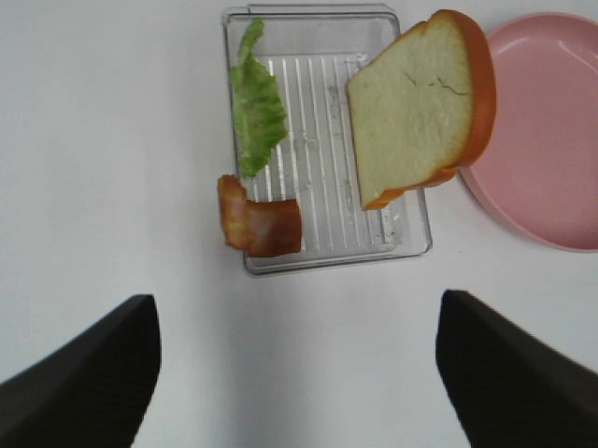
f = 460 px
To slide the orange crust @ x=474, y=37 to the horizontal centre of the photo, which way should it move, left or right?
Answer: left
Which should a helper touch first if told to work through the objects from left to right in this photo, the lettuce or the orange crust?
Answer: the lettuce
